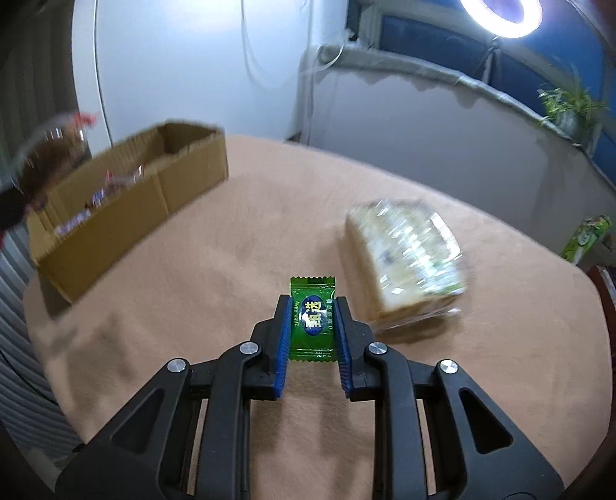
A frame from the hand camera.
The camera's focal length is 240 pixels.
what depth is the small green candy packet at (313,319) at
That's 4.5 inches.
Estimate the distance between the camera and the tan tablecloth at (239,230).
The tan tablecloth at (239,230) sits about 8.6 inches away.
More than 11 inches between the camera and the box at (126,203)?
No
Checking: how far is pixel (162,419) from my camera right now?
1.6 inches from the camera.
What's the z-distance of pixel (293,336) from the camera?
It's roughly 4.3 inches from the lens.
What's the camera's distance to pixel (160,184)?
Maybe 7.7 inches.
